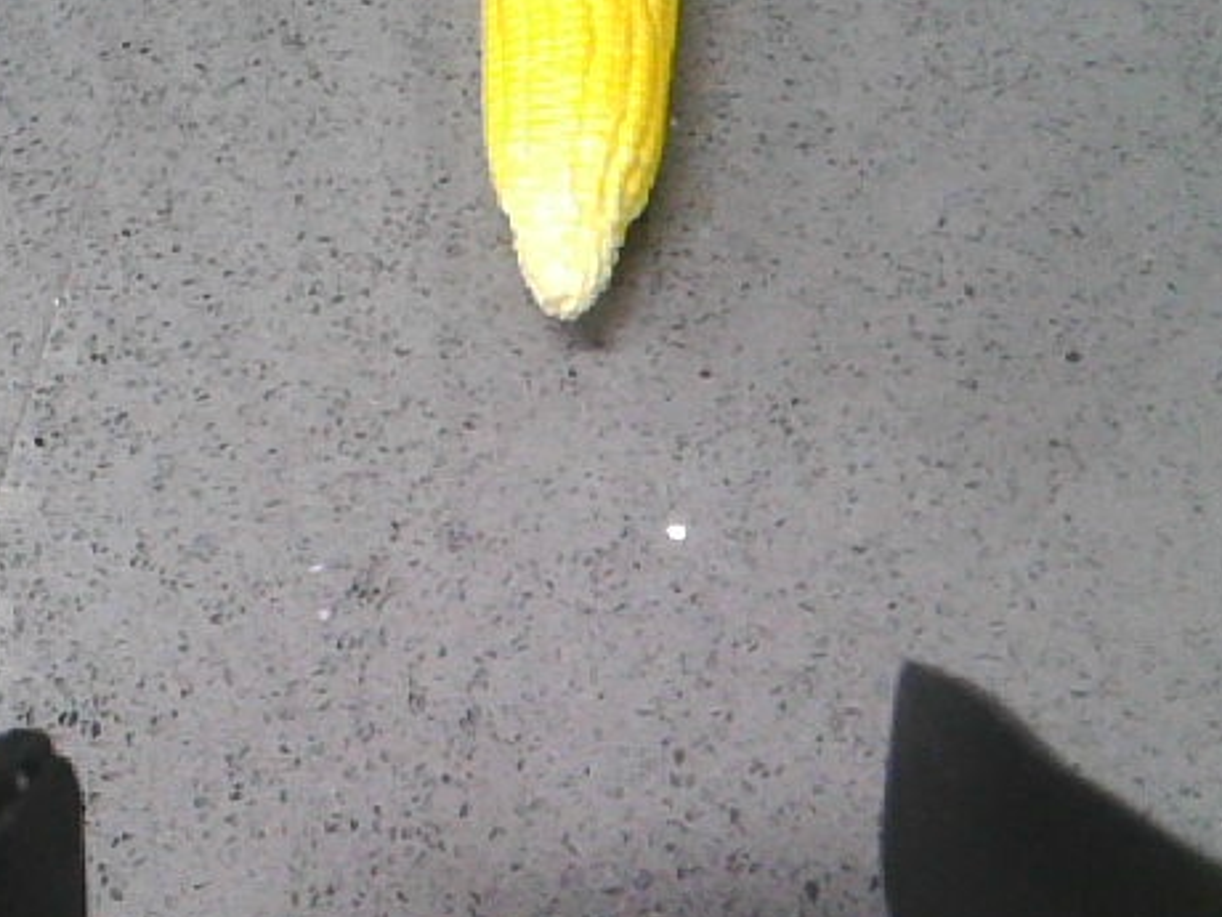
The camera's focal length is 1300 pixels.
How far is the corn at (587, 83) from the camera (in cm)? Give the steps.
Actual span ~ 4.2 cm
Edge pixels: (484, 83), (668, 83)
Span in the image = 668 - 484 = 184 px
Distance = focal length * actual span / span in the image = 1300 * 4.2 / 184 = 29.7 cm
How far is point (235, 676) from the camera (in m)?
0.265
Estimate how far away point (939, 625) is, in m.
0.266
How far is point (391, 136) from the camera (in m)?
0.337
